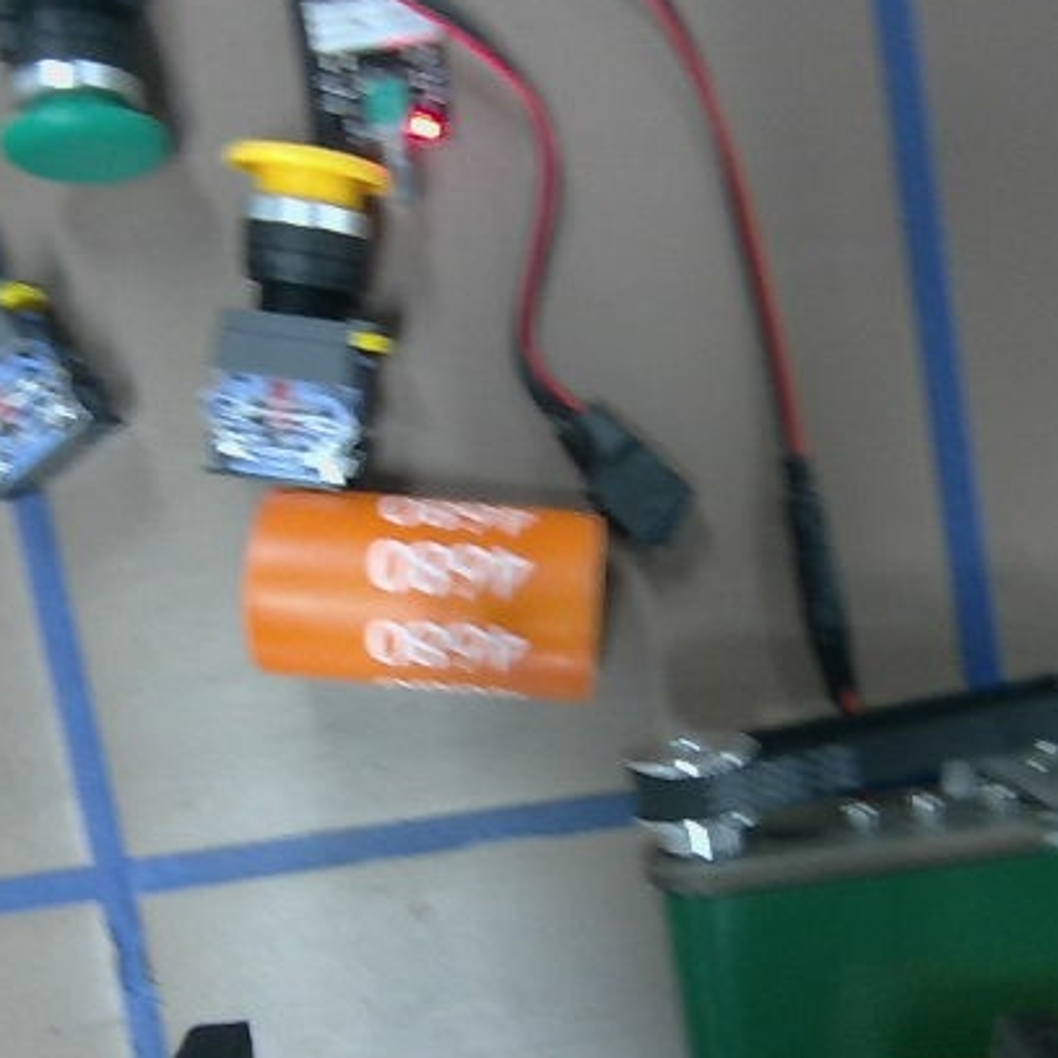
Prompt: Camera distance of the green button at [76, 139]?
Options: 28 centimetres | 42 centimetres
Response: 28 centimetres

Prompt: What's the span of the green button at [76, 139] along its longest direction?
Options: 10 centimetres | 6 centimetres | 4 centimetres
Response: 4 centimetres

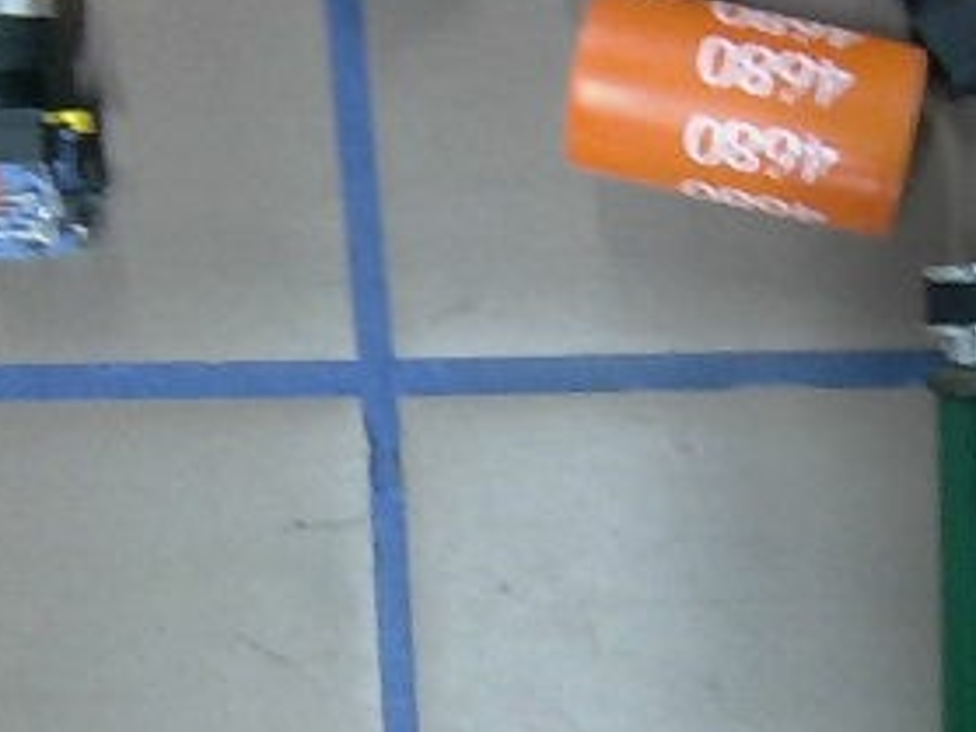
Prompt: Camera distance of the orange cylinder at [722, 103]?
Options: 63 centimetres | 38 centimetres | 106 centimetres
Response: 38 centimetres

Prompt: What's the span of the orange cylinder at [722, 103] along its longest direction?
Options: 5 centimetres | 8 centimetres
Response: 8 centimetres

